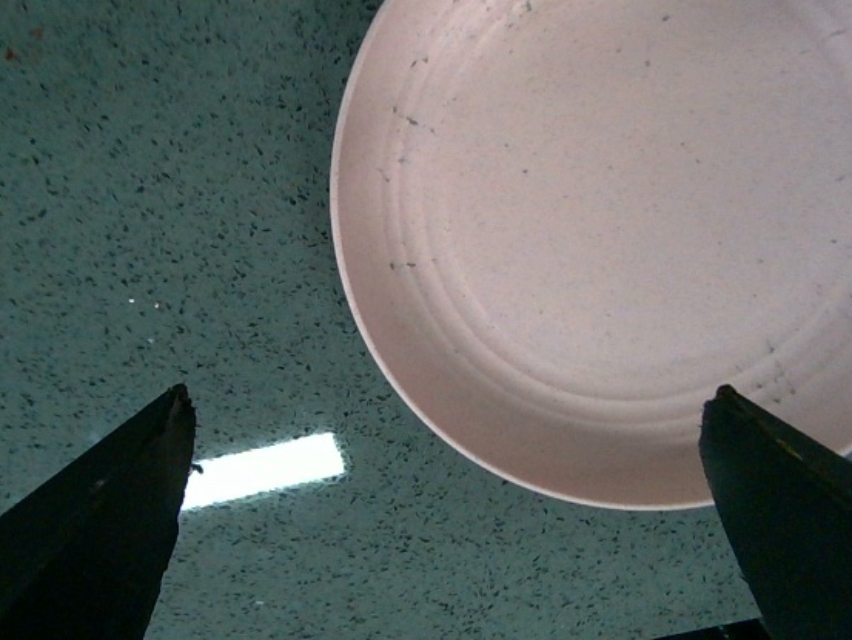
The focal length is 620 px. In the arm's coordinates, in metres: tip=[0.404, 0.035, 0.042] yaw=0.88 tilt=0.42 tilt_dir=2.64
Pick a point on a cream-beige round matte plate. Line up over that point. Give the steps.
Cream-beige round matte plate: at (609, 184)
Spot straight below the gripper: (439, 300)
Offset right in the picture: about 0.060 m
Offset up in the picture: about 0.044 m
Picture right, in the arm's axes = (cos(yaw), sin(yaw)) = (cos(0.88), sin(0.88)) = (0.637, 0.771)
Picture up, in the arm's axes = (-sin(yaw), cos(yaw)) = (-0.771, 0.637)
Move = offset right * picture right + offset up * picture up = 0.060 * (0.637, 0.771) + 0.044 * (-0.771, 0.637) = (0.004, 0.074) m
Target = tip + move = (0.404, 0.035) + (0.004, 0.074) = (0.408, 0.109) m
Length of the move = sqrt(0.004^2 + 0.074^2) = 0.074 m
Already lined up (within 0.02 m)? 0.074 >= 0.02, so no
